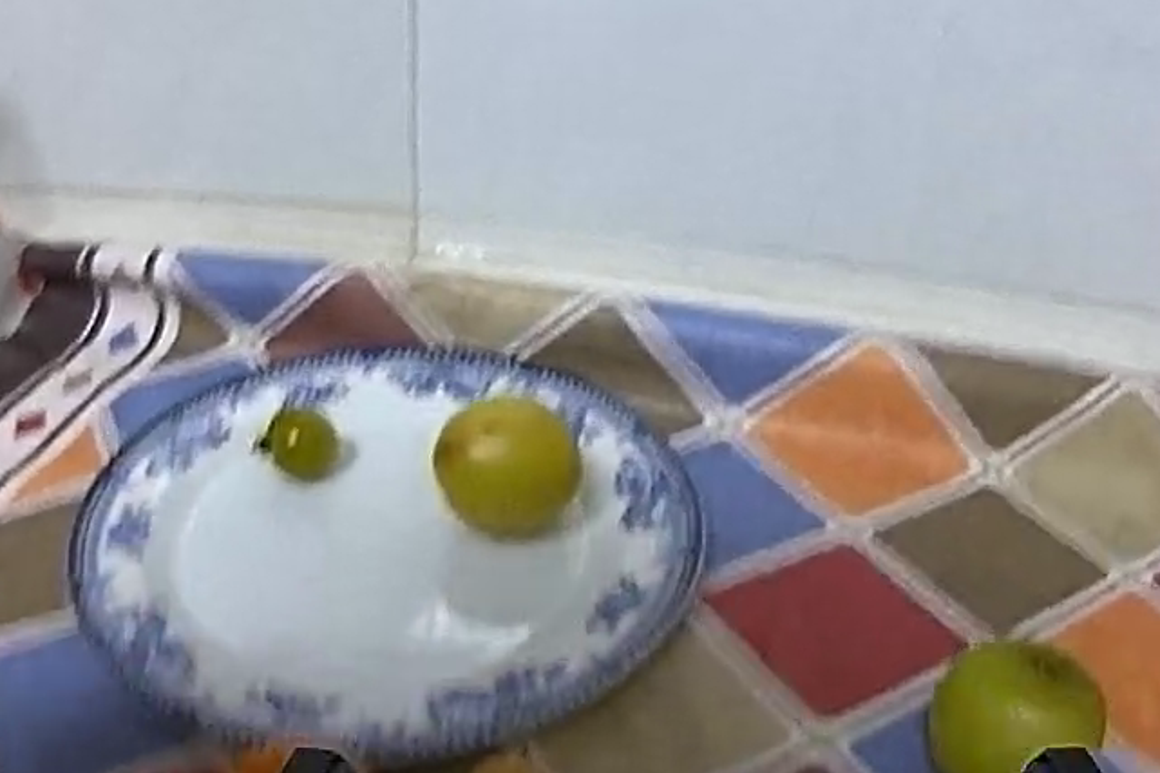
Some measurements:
### To reach the blue-and-white patterned plate at (x=266, y=605), which vertical direction in the picture must the larger yellow-green fruit at (x=507, y=466) travel?
down

### Reply with right or left: which side of the blue-and-white patterned plate at (x=266, y=605) is the larger yellow-green fruit at (x=507, y=466) on in the image?
right

### Is the larger yellow-green fruit at (x=507, y=466) wider than 7.3 centimeters in width?
no

### With the larger yellow-green fruit at (x=507, y=466) as the reference, is the green apple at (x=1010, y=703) down or up on screen?
down

### Where is the larger yellow-green fruit at (x=507, y=466) relative to the green apple in the image, left or right?
left

